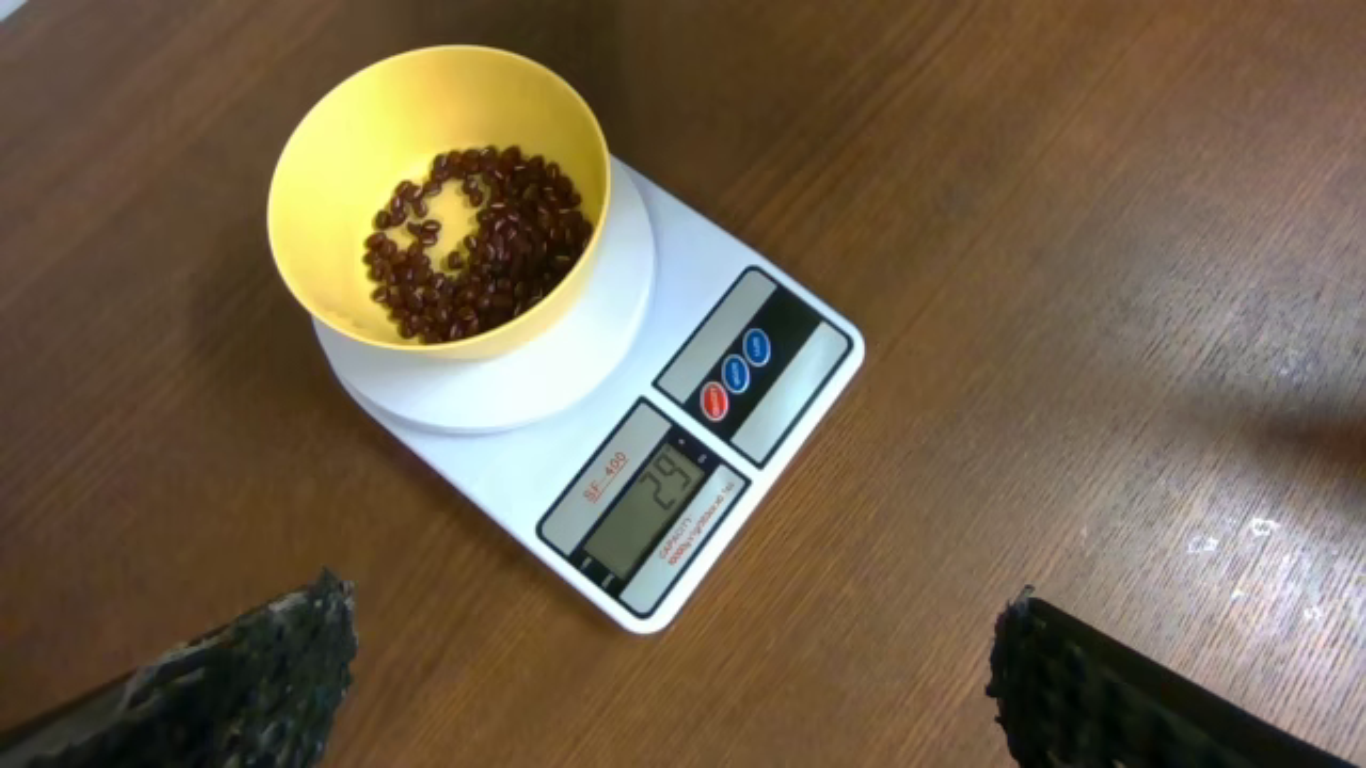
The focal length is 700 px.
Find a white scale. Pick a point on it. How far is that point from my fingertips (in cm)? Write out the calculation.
Where the fingertips would meet: at (677, 630), depth ≈ 9.5 cm
White scale: at (613, 436), depth ≈ 27.6 cm
Ahead = object depth - fingertip depth = 27.6 - 9.5 = 18.1 cm
Right of the fingertips ≈ -2.7 cm
Down from the fingertips ≈ -1.4 cm
Total distance = √(ahead² + right² + down²) = √(18.1² + (-2.7)² + (-1.4)²) = 18.4 cm
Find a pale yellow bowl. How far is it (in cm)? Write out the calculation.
Location: (453, 97)
Edges: (411, 350), (466, 48)
Apparent size = √((466 - 411)² + (350 - 48)²) = 307 px
Physical size ≈ 11.5 cm
Distance from the camera = focal length · physical size / apparent size = 700 · 11.5 / 307 = 26.2 cm
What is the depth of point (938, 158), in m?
0.331
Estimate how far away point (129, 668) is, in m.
0.279
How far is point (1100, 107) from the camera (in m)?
0.336
